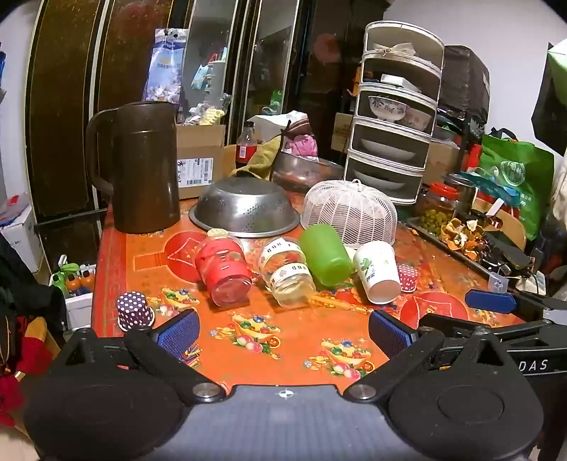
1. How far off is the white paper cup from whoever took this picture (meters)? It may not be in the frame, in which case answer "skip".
0.350 metres
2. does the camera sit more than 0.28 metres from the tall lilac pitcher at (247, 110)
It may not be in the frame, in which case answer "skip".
skip
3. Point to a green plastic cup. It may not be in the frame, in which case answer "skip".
(325, 257)
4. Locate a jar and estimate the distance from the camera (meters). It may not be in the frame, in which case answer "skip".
(439, 205), 0.594 metres
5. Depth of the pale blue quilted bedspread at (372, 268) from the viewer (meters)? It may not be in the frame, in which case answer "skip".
skip
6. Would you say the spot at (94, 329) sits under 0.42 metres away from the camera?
yep
